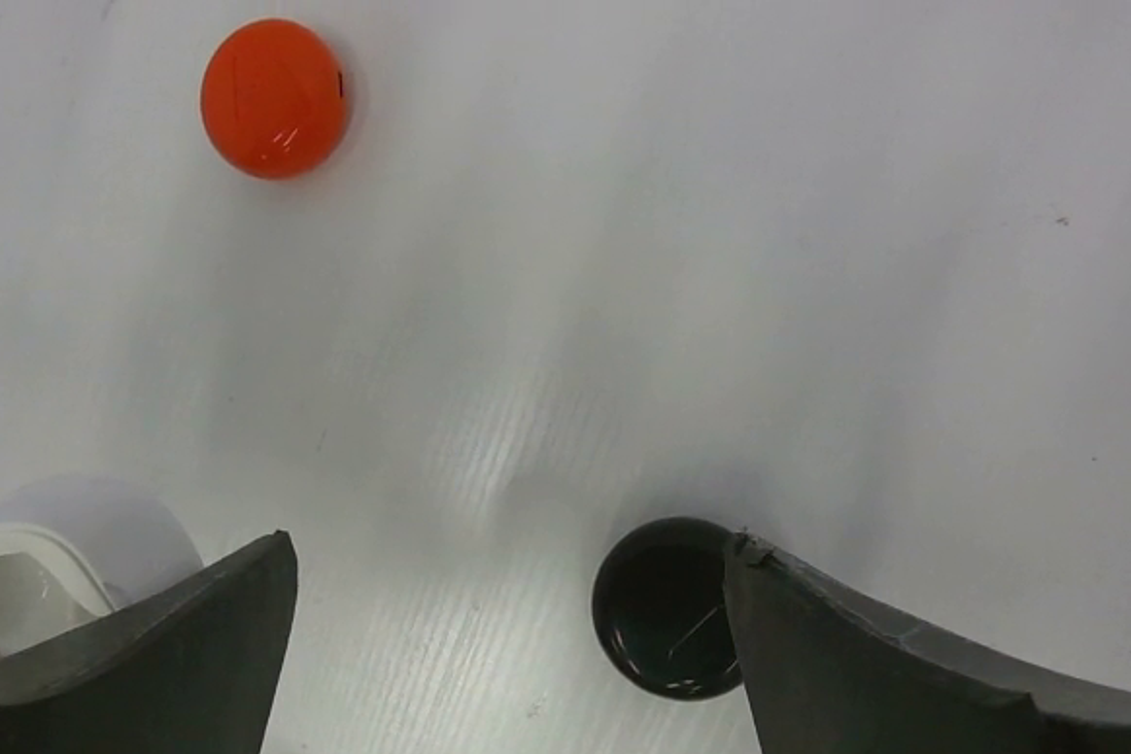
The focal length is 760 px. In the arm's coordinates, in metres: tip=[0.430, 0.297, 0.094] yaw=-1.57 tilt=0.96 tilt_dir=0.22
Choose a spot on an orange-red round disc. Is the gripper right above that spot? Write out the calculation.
Orange-red round disc: pixel (278, 96)
Where the gripper would land: (589, 529)
Offset right in the image ≈ -0.091 m
Offset up in the image ≈ 0.133 m
Image right, in the arm's axes = (cos(yaw), sin(yaw)) = (cos(-1.57), sin(-1.57)) = (0.001, -1.000)
Image up, in the arm's axes = (-sin(yaw), cos(yaw)) = (1.000, 0.001)
Move = offset right × image right + offset up × image up = -0.091 × (0.001, -1.000) + 0.133 × (1.000, 0.001) = (0.133, 0.091) m
Goal = tip + move = (0.430, 0.297) + (0.133, 0.091) = (0.563, 0.388) m
Length of the move = √(0.133² + 0.091²) = 0.161 m
Lined up (within 0.02 m)? 0.161 ≥ 0.02, so no
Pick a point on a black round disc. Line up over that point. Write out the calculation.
Black round disc: pixel (671, 607)
Where the gripper would land: (589, 529)
Offset right in the image ≈ 0.026 m
Offset up in the image ≈ -0.019 m
Image right, in the arm's axes = (cos(yaw), sin(yaw)) = (cos(-1.57), sin(-1.57)) = (0.001, -1.000)
Image up, in the arm's axes = (-sin(yaw), cos(yaw)) = (1.000, 0.001)
Move = offset right × image right + offset up × image up = 0.026 × (0.001, -1.000) + (-0.019) × (1.000, 0.001) = (-0.019, -0.026) m
Goal = tip + move = (0.430, 0.297) + (-0.019, -0.026) = (0.411, 0.271) m
Length of the move = √((-0.019)² + (-0.026)²) = 0.032 m
Lined up before moving (within 0.02 m)? 0.032 ≥ 0.02, so no
